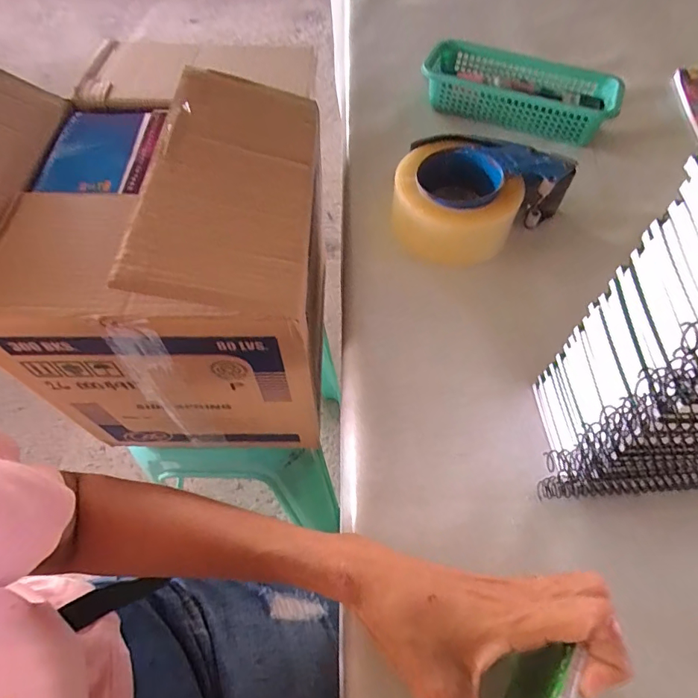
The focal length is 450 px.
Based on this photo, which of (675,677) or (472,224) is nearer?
(675,677)

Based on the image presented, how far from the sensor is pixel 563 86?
1.681ft

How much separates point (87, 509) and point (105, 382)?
15.5cm

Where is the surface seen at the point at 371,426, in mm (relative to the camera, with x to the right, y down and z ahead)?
(18, 61, 355)

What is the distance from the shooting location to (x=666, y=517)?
1.036 ft

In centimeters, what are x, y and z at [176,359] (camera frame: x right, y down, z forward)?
(-15.1, 0.9, 39.6)

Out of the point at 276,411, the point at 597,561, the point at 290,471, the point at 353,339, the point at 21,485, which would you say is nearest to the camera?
the point at 21,485

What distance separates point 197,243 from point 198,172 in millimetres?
88

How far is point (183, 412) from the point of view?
1.595ft

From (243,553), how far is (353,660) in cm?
9.3

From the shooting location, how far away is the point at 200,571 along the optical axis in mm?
300

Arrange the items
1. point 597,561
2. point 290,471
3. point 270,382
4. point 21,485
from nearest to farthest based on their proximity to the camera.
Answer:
point 21,485 < point 597,561 < point 270,382 < point 290,471

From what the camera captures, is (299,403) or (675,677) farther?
(299,403)

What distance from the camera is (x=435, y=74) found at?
0.51 meters

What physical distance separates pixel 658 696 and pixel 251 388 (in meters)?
0.37

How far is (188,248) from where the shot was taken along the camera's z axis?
353mm

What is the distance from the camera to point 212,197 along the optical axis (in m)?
0.39

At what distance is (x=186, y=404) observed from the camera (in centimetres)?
47.2

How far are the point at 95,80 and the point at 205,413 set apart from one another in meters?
0.38

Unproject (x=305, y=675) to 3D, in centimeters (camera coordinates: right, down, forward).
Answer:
(-4.0, 30.1, 41.9)

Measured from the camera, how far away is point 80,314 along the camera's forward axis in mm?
349

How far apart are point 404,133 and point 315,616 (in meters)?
0.53

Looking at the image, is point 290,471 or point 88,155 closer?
point 88,155
